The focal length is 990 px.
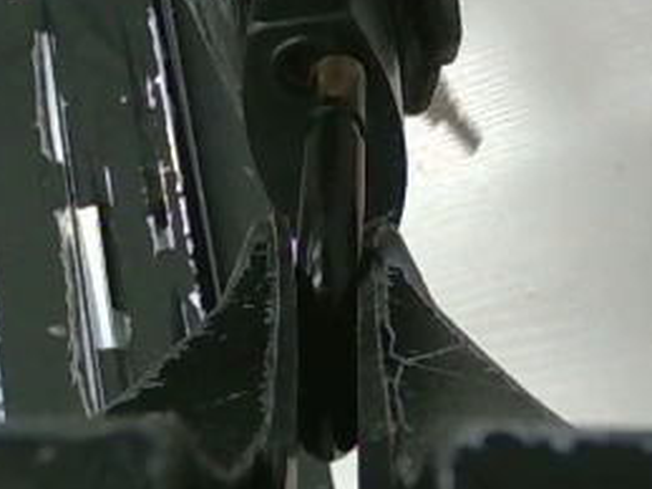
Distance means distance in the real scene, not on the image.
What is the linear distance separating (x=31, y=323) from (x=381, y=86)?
375 mm

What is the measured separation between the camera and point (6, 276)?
0.499 metres

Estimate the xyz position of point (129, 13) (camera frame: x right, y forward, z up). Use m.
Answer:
(-0.099, 0.489, 0.117)

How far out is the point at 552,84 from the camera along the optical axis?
414 mm

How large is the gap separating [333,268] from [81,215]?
38.7 cm

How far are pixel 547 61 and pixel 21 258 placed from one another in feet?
0.898

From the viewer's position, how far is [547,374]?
1.330ft

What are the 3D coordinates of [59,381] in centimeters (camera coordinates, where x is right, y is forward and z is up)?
(-12.7, 48.2, -6.4)

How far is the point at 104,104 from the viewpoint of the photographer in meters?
0.489

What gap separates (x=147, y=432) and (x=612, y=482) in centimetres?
1.6

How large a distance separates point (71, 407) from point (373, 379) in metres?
0.414

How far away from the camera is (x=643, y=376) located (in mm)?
392

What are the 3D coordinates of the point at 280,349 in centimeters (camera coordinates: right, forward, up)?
(-0.4, 9.6, -1.0)

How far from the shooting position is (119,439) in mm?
36

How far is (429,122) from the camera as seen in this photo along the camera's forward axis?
432mm

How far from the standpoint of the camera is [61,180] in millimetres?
493

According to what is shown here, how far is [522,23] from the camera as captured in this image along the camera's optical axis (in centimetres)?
42.0
